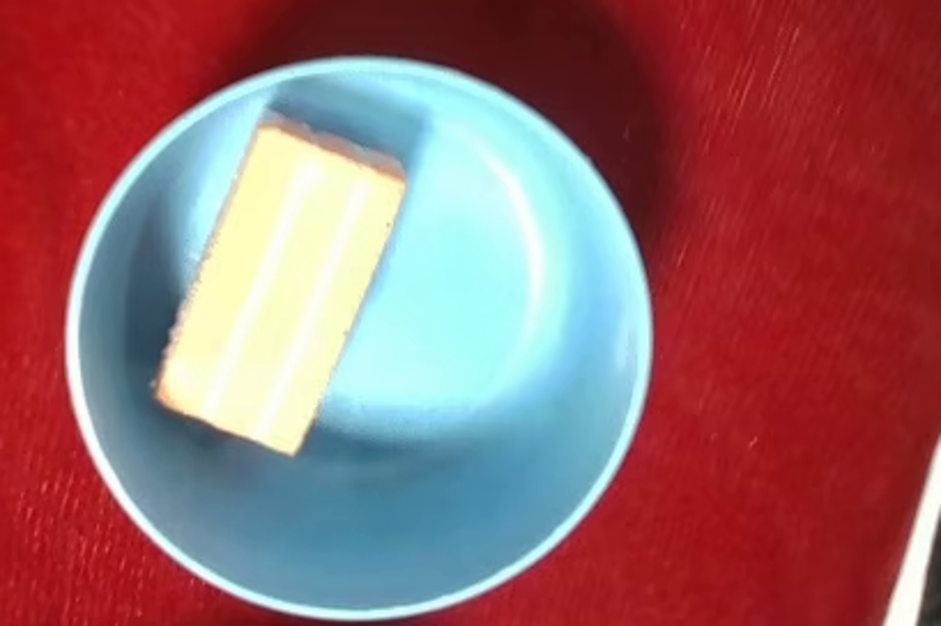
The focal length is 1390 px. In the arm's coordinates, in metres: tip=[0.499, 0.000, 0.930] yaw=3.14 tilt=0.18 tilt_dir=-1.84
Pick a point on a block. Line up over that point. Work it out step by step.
Block: pixel (302, 231)
Spot straight below the gripper: (317, 194)
Gap right in the picture ≈ -0.003 m
Gap up in the picture ≈ -0.008 m
Picture right, in the arm's axes = (cos(yaw), sin(yaw)) = (cos(3.14), sin(3.14)) = (-1.000, 0.002)
Picture up, in the arm's axes = (-sin(yaw), cos(yaw)) = (-0.002, -1.000)
Move = gap right * picture right + gap up * picture up = -0.003 * (-1.000, 0.002) + (-0.008) * (-0.002, -1.000) = (0.003, 0.008) m
Goal = tip + move = (0.499, 0.000) + (0.003, 0.008) = (0.502, 0.008) m
Length of the move = sqrt(0.003^2 + 0.008^2) = 0.009 m
Lined up before the move (within 0.02 m)? 0.009 < 0.02, so yes
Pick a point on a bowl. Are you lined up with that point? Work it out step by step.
Bowl: pixel (477, 424)
Spot straight below the gripper: (317, 194)
Gap right in the picture ≈ 0.038 m
Gap up in the picture ≈ -0.062 m
Picture right, in the arm's axes = (cos(yaw), sin(yaw)) = (cos(3.14), sin(3.14)) = (-1.000, 0.002)
Picture up, in the arm's axes = (-sin(yaw), cos(yaw)) = (-0.002, -1.000)
Move = gap right * picture right + gap up * picture up = 0.038 * (-1.000, 0.002) + (-0.062) * (-0.002, -1.000) = (-0.038, 0.062) m
Goal = tip + move = (0.499, 0.000) + (-0.038, 0.062) = (0.461, 0.062) m
Length of the move = sqrt((-0.038)^2 + 0.062^2) = 0.073 m
Lined up (within 0.02 m)? 0.073 >= 0.02, so no
